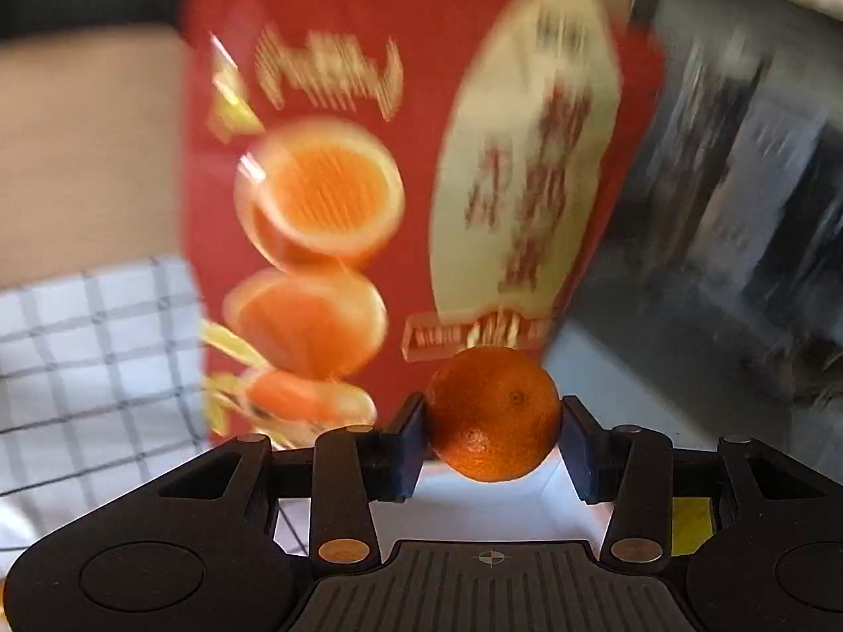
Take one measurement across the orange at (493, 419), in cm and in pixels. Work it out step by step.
Actual span ~ 3.8 cm
Opposite edges: (489, 346), (497, 481)
Span in pixels = sqrt((497 - 489)**2 + (481 - 346)**2) = 135 px
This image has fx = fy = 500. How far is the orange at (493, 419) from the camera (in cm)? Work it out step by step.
Depth = focal length * actual span / span in pixels = 500 * 3.8 / 135 = 14.1 cm
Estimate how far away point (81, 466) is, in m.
0.226
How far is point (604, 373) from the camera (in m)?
0.392
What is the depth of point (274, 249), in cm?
22.5
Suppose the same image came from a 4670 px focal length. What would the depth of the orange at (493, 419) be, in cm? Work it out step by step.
Depth = focal length * actual span / span in pixels = 4670 * 3.8 / 135 = 131.5 cm
